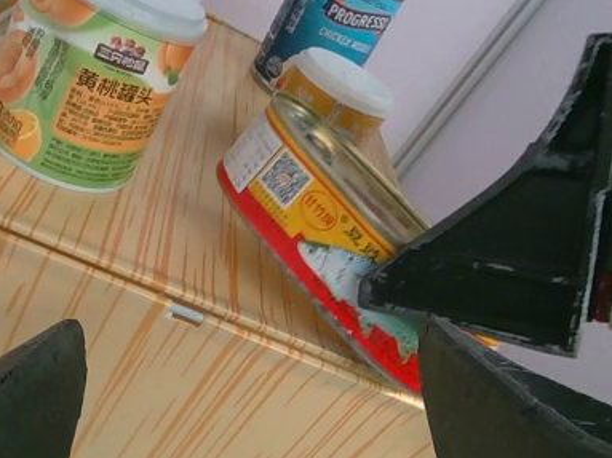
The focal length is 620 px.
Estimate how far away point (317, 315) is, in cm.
29.1
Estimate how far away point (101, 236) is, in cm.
25.6
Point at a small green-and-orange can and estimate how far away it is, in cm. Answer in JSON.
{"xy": [96, 63], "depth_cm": 24.2}
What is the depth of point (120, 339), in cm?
26.3
